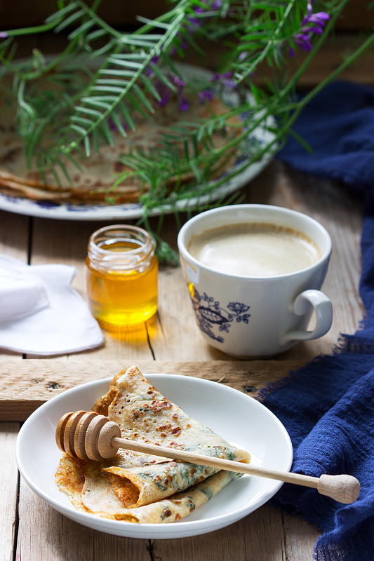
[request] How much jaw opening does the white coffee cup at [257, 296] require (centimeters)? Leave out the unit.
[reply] 9.6
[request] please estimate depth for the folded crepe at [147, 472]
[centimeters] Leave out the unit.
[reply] 48.6
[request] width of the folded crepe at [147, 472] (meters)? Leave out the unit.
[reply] 0.093
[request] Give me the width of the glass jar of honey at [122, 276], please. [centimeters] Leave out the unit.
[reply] 4.4
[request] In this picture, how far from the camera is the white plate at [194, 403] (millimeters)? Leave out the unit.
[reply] 557
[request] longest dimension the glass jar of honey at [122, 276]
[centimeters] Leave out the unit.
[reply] 6.5
